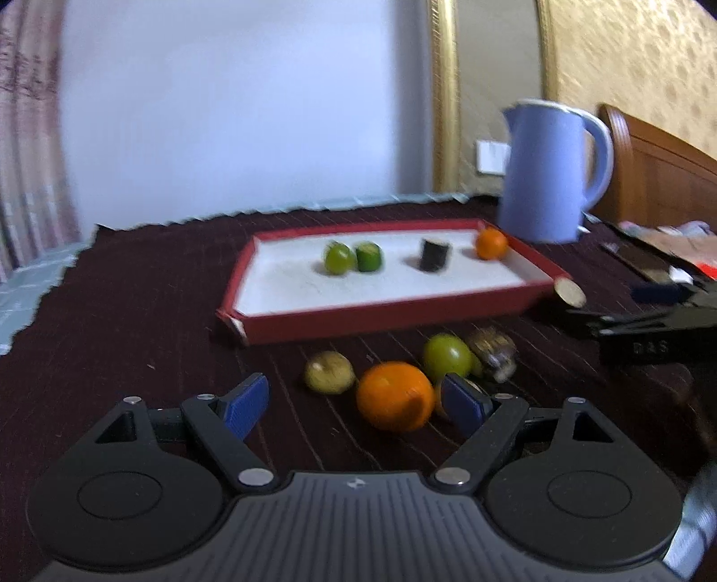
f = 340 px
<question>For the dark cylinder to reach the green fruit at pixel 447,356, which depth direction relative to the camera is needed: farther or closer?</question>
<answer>Closer.</answer>
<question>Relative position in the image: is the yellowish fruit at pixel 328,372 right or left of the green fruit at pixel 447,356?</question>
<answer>Left.</answer>
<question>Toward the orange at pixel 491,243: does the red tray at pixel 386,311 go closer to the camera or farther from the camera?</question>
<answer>Farther.</answer>
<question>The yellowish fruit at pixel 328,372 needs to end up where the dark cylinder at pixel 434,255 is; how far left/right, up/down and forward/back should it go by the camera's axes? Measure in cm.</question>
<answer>Right: 10 cm, up: 9 cm and forward: 15 cm.</answer>
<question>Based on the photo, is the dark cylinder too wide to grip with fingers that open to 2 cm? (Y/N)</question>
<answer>Y.</answer>
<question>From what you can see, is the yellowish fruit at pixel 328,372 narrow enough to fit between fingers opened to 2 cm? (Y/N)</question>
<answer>N.</answer>
